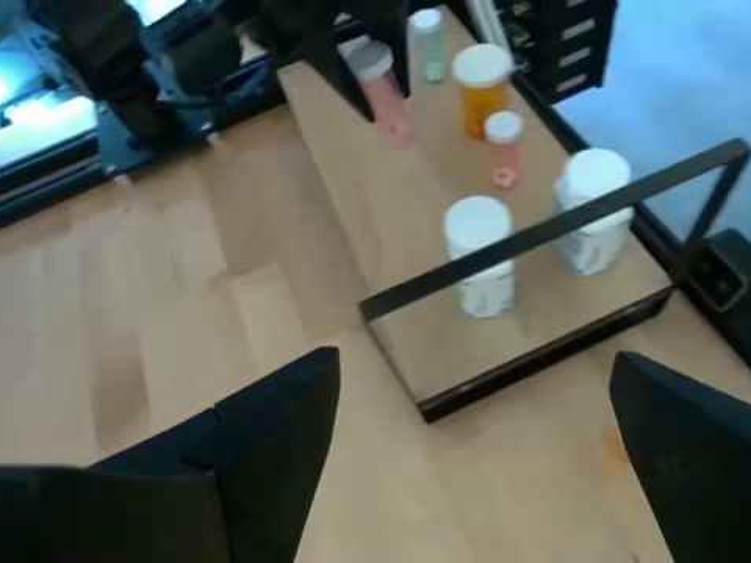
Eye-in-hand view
Q: Explaining to a person looking back at the camera: is the white bottle seen at (595, 172) on their left or right relative to the pale round cap seen at (370, 60)?
A: left
Q: Does nudging the pale round cap seen at (370, 60) on its right side, as the camera sees it, move it farther or closer, relative to the white cap seen at (484, 63)?
A: farther
Q: If this photo were converted to a disparity image with closer points shown lighter, which would be lighter, the pale round cap seen at (370, 60) or the white cap seen at (484, 63)?
A: the pale round cap
Q: Which fits the blank to make this true, farther from or closer to: 'the white cap seen at (484, 63) is ___ the camera than the pale round cap seen at (370, 60)'?
A: farther from
